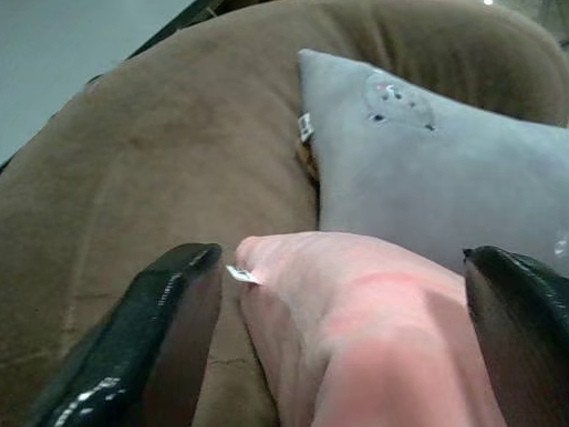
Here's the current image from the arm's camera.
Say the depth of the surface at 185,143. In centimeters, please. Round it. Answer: It's 39 centimeters away.
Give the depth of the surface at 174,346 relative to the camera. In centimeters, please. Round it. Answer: I'd say 7 centimeters.
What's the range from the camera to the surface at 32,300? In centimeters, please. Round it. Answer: Roughly 26 centimeters.
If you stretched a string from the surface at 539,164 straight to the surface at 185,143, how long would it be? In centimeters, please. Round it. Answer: 33 centimeters or so.
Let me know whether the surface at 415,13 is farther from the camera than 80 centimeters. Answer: no
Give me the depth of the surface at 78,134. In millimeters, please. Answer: It's about 374 millimeters away.
